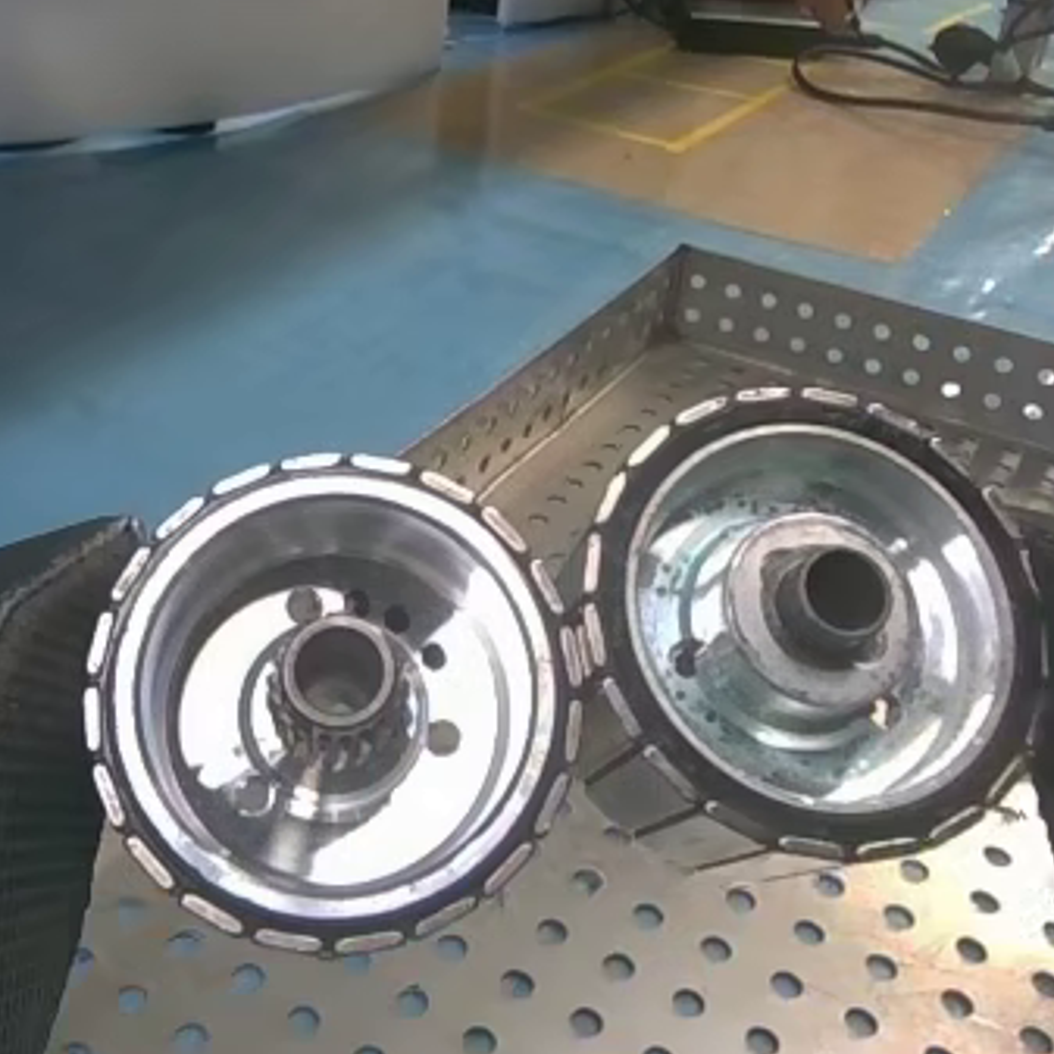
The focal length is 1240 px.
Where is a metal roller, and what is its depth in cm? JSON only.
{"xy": [339, 664], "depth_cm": 8.9}
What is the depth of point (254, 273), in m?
0.515
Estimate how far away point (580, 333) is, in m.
0.409
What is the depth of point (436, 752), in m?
0.089
